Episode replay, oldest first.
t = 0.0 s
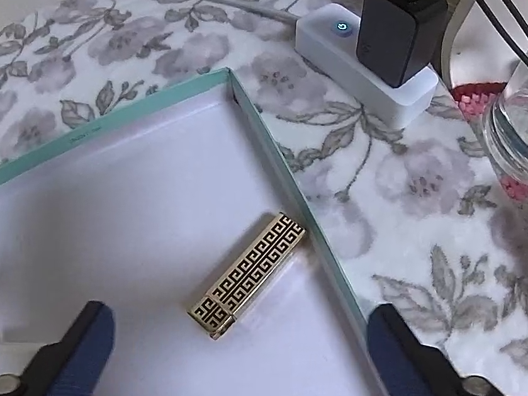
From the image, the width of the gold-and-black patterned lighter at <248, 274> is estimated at 2.2 cm.
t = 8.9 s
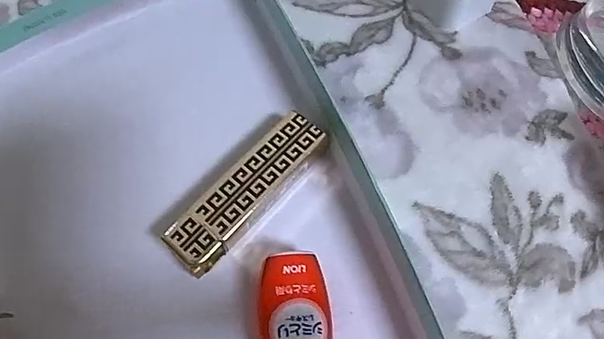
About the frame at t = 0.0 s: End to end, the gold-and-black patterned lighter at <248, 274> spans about 7.9 cm.
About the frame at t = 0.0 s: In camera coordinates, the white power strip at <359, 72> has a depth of 25.4 cm.
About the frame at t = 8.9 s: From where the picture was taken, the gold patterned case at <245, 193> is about 18.3 cm away.
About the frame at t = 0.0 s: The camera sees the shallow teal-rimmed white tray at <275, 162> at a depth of 24.4 cm.
